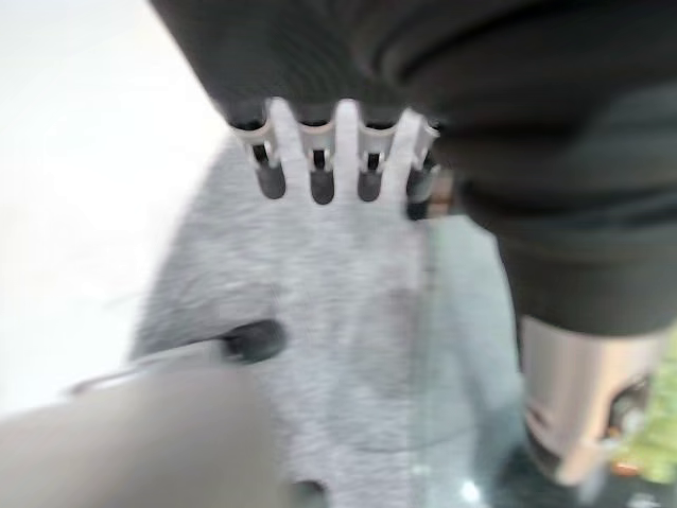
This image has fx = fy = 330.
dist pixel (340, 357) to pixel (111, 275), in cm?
44.2 cm
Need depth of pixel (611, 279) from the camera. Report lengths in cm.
6.8 cm
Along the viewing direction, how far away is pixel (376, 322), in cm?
68.4 cm
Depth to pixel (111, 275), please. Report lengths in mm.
605 mm
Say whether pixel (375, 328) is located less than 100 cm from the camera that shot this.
yep
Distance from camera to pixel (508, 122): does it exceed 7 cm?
nope
